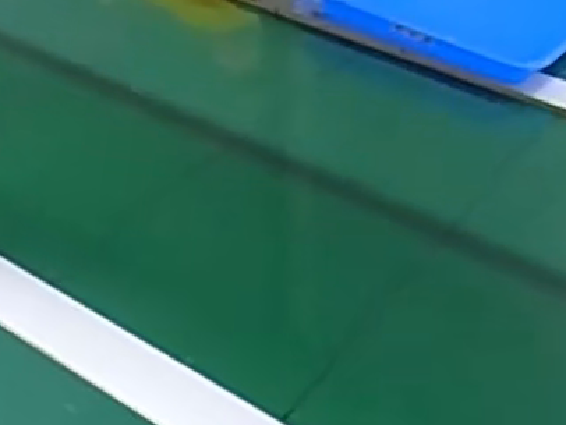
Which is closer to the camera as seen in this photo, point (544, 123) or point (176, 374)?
point (176, 374)

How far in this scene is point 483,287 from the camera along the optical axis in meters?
0.617

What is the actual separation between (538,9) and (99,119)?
0.419 meters

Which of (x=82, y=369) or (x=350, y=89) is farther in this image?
(x=350, y=89)

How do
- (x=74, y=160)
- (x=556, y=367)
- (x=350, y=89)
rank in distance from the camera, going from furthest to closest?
(x=350, y=89) > (x=74, y=160) > (x=556, y=367)

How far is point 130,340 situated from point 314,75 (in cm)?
40.3

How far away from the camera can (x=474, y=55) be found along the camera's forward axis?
803 mm

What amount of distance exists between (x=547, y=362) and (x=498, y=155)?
0.206 m

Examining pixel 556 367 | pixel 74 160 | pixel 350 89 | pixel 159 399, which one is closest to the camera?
pixel 159 399

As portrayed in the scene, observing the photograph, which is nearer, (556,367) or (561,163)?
(556,367)

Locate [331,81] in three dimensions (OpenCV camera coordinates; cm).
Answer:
(4.5, -12.2, 87.6)

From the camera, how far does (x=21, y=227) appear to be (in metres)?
0.649

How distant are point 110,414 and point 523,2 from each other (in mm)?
575

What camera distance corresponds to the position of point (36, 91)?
0.730 metres

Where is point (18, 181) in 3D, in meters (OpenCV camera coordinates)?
(-0.186, -0.022, 0.675)

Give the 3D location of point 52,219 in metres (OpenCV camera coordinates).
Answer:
(-0.158, 0.005, 0.658)

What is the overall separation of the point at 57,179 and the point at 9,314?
0.459ft

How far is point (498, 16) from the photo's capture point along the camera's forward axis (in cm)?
85.4

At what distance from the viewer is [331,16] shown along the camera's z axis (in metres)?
0.875

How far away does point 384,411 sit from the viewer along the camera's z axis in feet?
2.057

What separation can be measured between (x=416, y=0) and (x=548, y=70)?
0.160m

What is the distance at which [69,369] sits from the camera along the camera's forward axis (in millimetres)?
534

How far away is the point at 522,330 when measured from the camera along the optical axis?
0.610 meters
